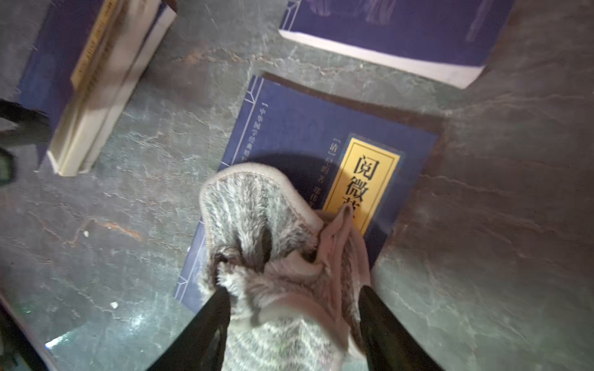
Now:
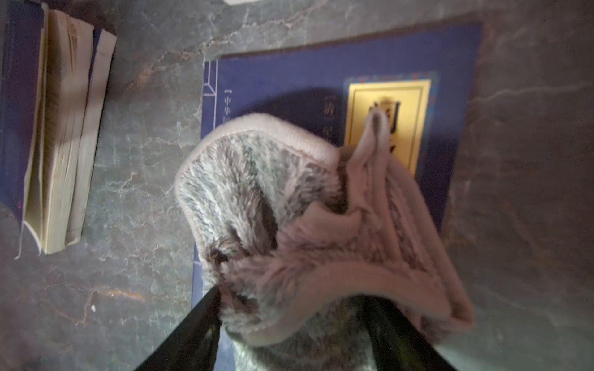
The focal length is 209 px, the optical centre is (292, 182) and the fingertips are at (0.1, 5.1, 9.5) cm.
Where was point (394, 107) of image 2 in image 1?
[374, 163]
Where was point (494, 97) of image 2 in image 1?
[436, 178]
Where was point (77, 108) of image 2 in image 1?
[125, 62]
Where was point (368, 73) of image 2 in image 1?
[365, 135]
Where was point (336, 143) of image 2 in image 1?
[331, 171]
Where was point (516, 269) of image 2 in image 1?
[417, 286]
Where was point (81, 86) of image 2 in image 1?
[135, 44]
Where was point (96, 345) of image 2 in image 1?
[80, 265]
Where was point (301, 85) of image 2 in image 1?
[319, 124]
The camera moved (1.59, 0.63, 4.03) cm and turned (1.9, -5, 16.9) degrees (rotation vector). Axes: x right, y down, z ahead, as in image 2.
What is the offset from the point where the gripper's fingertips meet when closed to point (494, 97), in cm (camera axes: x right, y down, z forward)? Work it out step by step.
Same point in image 1: (436, 178)
Lens distortion: small, but non-square pixels can throw off triangulation
Depth by eye ≈ 8.7 cm
Right of the camera ≈ 8.4 cm
Down from the camera ≈ -3.3 cm
From the fingertips = (right, down, depth) − fingertips = (8.4, -3.3, 8.7) − (0.1, 5.1, 9.5) = (8.3, -8.4, -0.8) cm
Would closing now pinch that exact spot? no
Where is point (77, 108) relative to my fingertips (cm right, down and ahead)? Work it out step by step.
Same point in image 1: (125, 62)
Lens distortion: small
Corrected for the turn = (125, 62) rotated by (-1.9, 5, -16.9) degrees = (131, 125)
Shift in x = 131 − 77 = 54 px
Pixels from centre = 131 − 292 = -161 px
Depth = (focal length × move right − pixels from centre × move ahead) ÷ shift = (209 × 1.59 − (-161) × 4.03) ÷ 54 = (332.31 − (-648.83)) ÷ 54 = 981.14 ÷ 54 = 18.2 cm
Right of the camera ≈ -18.8 cm
Down from the camera ≈ -6.1 cm
From the fingertips = (right, down, depth) − fingertips = (-18.8, -6.1, 18.2) − (0.1, 5.1, 9.5) = (-18.9, -11.2, 8.7) cm
Would closing now pinch that exact spot? no
